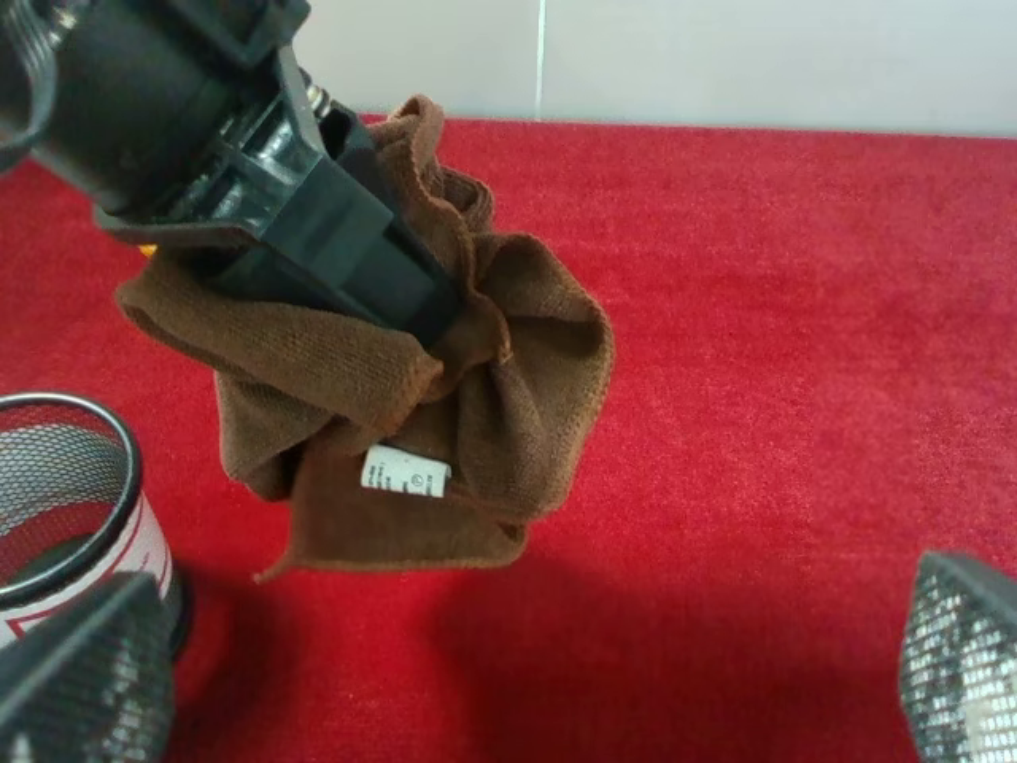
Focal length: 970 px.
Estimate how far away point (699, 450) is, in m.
0.480
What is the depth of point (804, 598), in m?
0.425
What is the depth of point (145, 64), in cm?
19.5
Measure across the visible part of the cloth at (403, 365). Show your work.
True size ≈ 11.2 cm
Edge pixels: (226, 472), (565, 268)
Size in the image = √((565 − 226)² + (472 − 268)²) = 396 px
